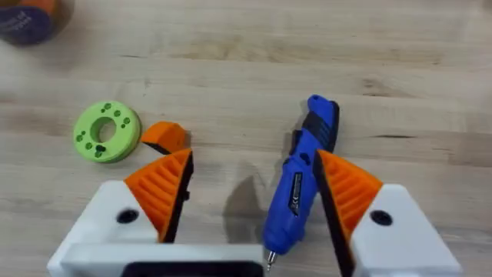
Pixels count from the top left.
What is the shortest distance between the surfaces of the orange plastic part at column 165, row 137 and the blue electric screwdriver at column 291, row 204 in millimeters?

Roughly 130mm

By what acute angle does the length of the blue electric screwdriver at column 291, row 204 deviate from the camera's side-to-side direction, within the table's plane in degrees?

Roughly 66°

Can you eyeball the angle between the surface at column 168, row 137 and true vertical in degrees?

Roughly 13°

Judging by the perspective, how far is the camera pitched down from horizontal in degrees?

Roughly 76°

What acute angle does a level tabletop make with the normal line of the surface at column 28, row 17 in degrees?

Roughly 3°

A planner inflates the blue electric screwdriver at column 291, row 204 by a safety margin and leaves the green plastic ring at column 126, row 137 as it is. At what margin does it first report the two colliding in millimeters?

Roughly 197mm

